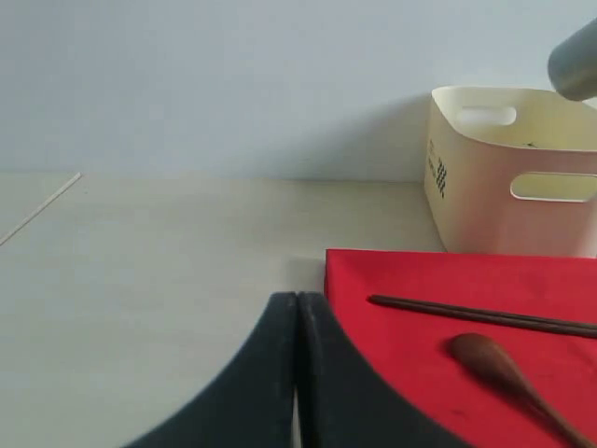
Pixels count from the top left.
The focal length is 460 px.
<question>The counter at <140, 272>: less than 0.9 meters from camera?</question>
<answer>yes</answer>
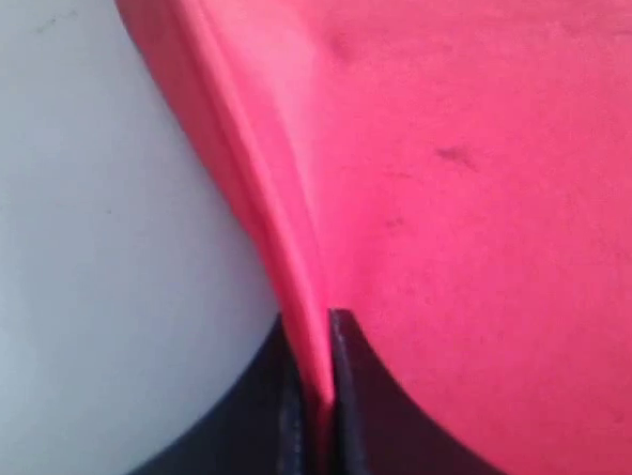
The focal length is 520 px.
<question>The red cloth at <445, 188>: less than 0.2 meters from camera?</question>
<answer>yes</answer>
